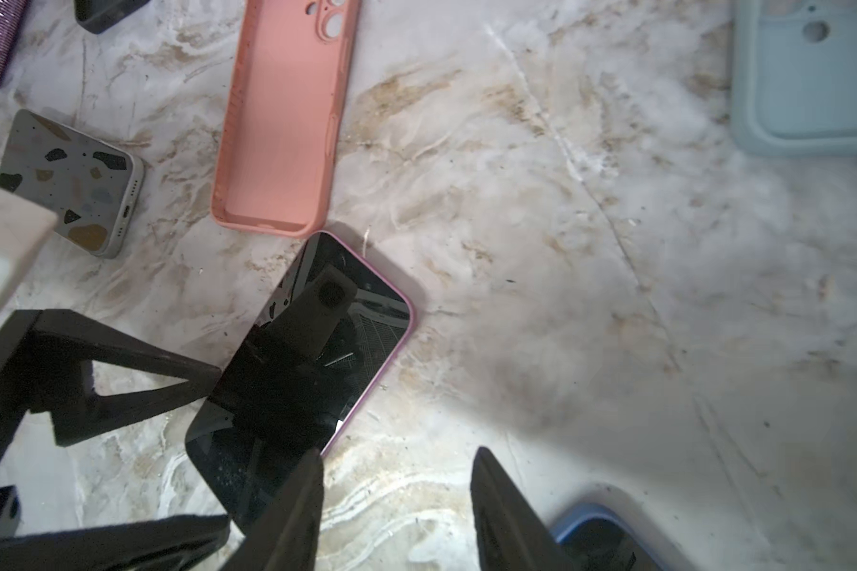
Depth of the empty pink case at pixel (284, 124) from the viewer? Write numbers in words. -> Nineteen centimetres
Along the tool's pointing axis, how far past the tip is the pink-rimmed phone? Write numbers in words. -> Seven centimetres
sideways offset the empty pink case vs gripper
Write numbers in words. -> Six centimetres to the left
